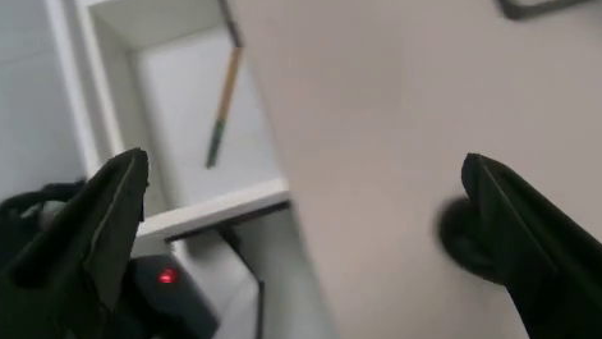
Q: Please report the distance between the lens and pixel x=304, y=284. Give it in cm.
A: 95.2 centimeters.
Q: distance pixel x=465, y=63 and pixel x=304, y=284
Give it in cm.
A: 78.8 centimeters.
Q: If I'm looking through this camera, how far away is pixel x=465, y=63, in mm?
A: 238 millimeters.
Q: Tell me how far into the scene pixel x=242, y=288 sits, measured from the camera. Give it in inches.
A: 30.2 inches.
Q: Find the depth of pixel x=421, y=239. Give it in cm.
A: 21.8 centimeters.
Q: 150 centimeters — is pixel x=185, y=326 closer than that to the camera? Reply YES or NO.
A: YES.
